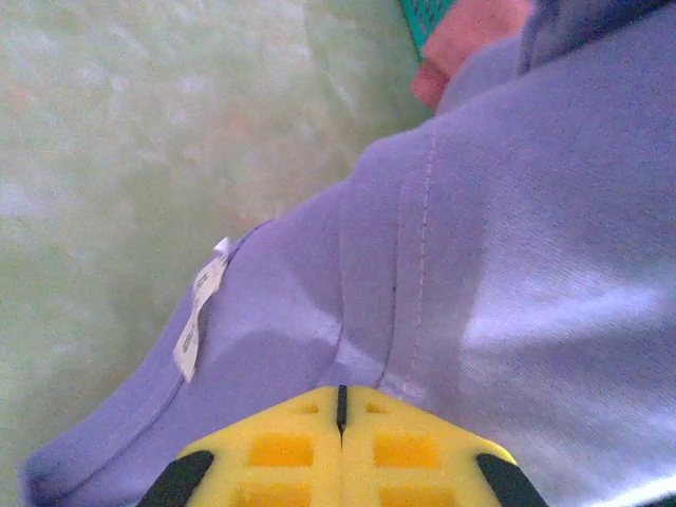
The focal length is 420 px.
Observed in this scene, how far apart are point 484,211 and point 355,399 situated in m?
0.044

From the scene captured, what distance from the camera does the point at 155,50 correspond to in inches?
9.77

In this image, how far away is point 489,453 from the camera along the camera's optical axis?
0.064 meters

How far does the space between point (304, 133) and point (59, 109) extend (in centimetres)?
14.6

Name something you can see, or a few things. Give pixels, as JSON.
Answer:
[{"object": "lavender t-shirt", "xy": [507, 264]}]

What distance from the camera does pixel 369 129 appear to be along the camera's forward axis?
1.094ft

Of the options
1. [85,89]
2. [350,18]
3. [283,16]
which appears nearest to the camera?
[85,89]

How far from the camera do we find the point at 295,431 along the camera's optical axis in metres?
0.071

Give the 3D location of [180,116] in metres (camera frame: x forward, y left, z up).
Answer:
(0.245, 0.094, 0.081)

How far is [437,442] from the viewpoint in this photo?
0.223 feet

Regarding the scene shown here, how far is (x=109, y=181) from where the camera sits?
0.213 m

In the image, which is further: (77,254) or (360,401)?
(77,254)

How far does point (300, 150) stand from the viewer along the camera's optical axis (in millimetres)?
289

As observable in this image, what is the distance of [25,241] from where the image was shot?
0.186 m

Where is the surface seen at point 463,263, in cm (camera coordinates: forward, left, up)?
(8.2, -2.5, -0.2)

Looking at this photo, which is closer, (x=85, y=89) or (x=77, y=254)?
(x=77, y=254)

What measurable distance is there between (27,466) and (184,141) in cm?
17.3

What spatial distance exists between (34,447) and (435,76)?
311mm
